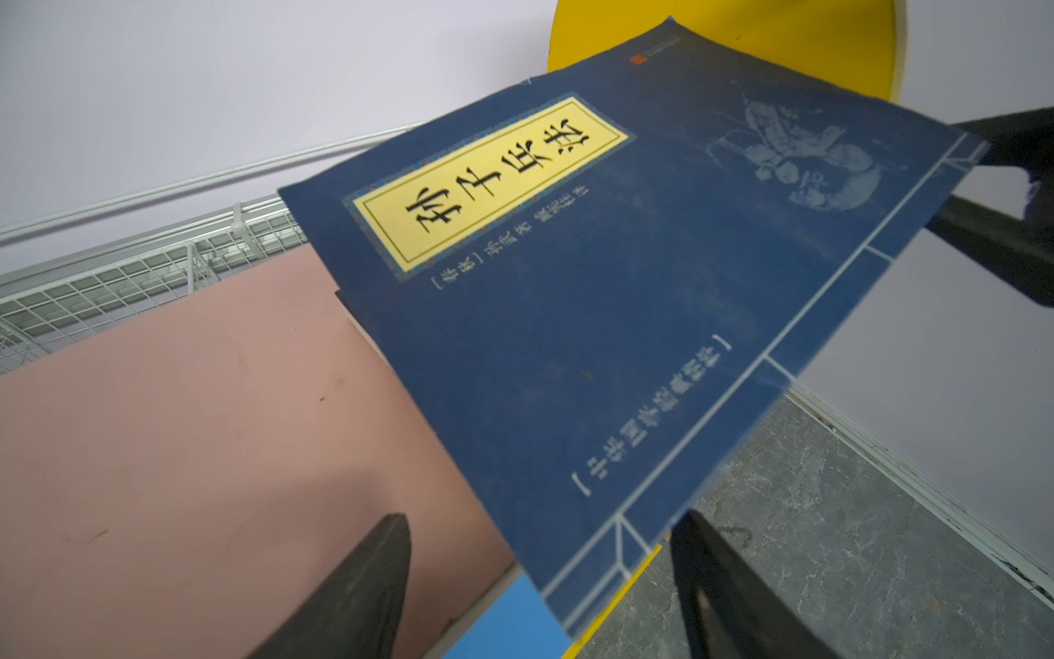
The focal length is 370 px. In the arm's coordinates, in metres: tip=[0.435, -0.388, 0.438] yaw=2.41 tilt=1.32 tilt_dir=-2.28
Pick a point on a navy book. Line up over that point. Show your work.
Navy book: at (570, 342)
Where the gripper would land: (530, 538)
Error right in the picture: about 0.012 m
Error up in the picture: about 0.034 m
Picture right, in the arm's axes = (cos(yaw), sin(yaw)) = (cos(2.41), sin(2.41)) = (-0.744, 0.668)
Picture up, in the arm's axes = (-sin(yaw), cos(yaw)) = (-0.668, -0.744)
Move = error right * picture right + error up * picture up = 0.012 * (-0.744, 0.668) + 0.034 * (-0.668, -0.744) = (-0.032, -0.017) m
New position = tip + move = (0.435, -0.388) + (-0.032, -0.017) = (0.403, -0.405) m
Distance to move = sqrt((-0.032)^2 + (-0.017)^2) = 0.036 m
Lined up before moving (within 0.02 m)? 0.036 >= 0.02, so no
